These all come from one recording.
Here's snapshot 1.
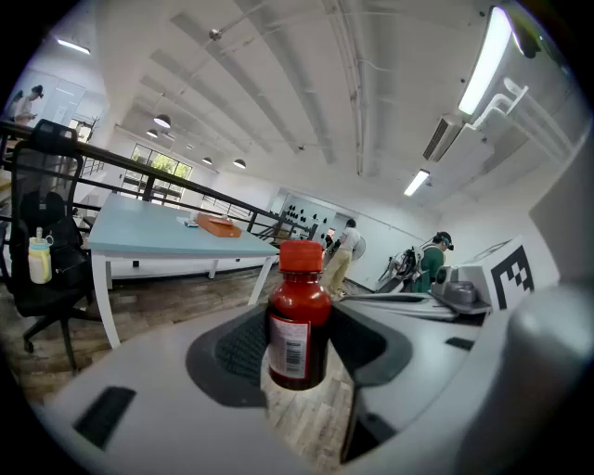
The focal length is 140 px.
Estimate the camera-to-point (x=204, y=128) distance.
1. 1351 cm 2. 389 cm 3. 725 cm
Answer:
2.
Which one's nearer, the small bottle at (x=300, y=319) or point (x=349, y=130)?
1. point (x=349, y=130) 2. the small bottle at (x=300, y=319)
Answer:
2.
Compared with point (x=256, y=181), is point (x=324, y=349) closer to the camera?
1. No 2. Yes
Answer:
2.
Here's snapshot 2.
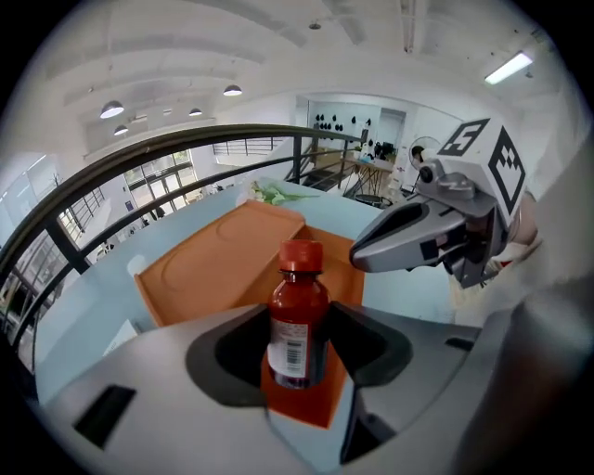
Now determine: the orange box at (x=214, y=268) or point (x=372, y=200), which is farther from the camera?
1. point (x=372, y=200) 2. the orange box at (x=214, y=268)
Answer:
1.
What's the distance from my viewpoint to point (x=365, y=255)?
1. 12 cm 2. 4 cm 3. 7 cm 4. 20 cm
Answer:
1.
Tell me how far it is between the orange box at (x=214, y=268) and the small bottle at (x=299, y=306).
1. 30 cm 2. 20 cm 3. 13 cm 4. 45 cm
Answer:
3.
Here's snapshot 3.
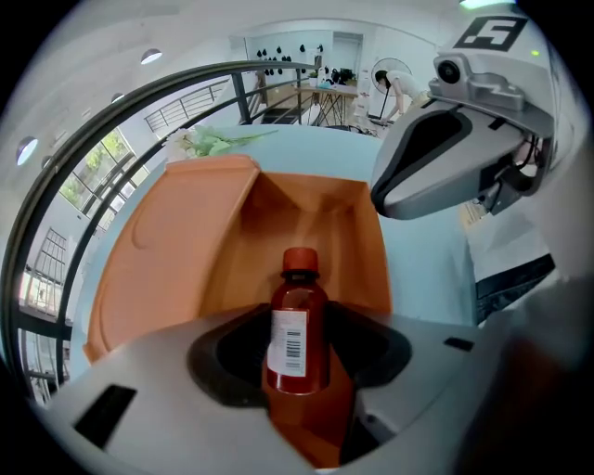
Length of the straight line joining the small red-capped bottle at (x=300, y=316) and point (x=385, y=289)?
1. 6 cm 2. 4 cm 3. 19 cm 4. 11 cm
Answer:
1.
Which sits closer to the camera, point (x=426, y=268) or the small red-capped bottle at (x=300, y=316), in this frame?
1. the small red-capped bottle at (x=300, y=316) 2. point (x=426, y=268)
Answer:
1.
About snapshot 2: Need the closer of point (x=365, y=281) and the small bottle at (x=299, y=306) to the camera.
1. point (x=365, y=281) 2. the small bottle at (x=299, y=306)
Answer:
2.
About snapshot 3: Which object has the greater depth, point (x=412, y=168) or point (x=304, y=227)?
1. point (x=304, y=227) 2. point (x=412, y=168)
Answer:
1.
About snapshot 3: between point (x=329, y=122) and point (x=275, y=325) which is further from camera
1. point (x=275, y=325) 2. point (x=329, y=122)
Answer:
2.
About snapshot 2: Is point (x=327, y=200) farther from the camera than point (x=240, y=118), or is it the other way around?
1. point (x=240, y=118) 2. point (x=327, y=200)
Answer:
1.
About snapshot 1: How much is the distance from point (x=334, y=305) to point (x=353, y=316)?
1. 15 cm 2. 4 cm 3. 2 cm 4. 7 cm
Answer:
3.
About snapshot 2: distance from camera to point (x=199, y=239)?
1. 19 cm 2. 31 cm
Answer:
1.
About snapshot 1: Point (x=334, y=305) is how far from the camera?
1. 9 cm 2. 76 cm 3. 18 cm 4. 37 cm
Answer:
1.
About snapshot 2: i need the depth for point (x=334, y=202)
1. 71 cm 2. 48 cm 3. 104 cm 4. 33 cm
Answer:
2.
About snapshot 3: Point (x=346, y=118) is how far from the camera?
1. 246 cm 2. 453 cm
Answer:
1.
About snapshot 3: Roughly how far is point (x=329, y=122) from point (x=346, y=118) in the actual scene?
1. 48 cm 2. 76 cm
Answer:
2.
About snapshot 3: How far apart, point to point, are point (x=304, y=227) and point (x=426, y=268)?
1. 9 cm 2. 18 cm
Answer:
2.
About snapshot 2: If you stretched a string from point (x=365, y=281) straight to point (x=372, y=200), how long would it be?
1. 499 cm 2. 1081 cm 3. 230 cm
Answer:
3.
